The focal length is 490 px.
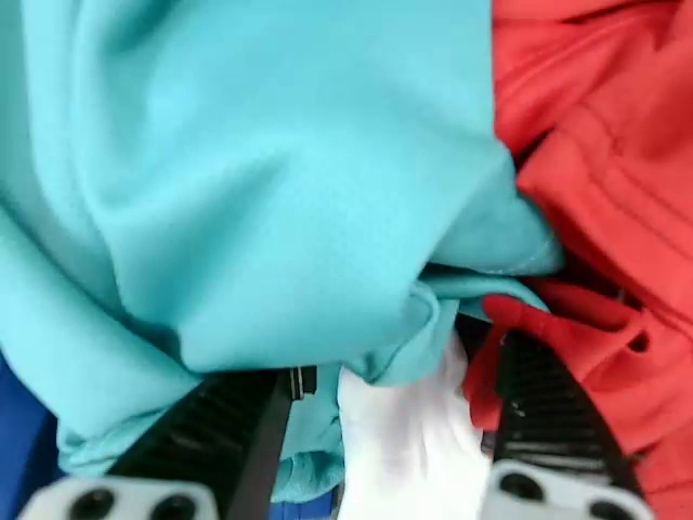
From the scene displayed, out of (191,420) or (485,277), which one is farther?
(485,277)

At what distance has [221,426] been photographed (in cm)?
9.2

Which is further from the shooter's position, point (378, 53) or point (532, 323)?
point (532, 323)

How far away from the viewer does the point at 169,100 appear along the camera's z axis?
0.323 ft

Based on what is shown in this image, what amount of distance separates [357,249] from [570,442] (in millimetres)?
50

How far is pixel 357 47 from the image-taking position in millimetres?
93

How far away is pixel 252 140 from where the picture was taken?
0.300 ft

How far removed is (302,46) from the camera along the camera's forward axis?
93 mm

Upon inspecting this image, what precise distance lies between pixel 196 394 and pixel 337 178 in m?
0.052

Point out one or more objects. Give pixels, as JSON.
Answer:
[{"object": "red shirt", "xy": [606, 163]}, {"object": "teal shirt", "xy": [249, 163]}]

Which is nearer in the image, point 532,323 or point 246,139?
point 246,139

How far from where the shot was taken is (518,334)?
120 millimetres

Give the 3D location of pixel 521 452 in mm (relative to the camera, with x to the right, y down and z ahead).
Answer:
(32, 33, 83)

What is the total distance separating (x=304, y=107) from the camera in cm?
9.1

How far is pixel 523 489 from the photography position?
7.4cm

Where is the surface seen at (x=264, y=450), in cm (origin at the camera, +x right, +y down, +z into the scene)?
(-1.4, 3.9, 9.8)
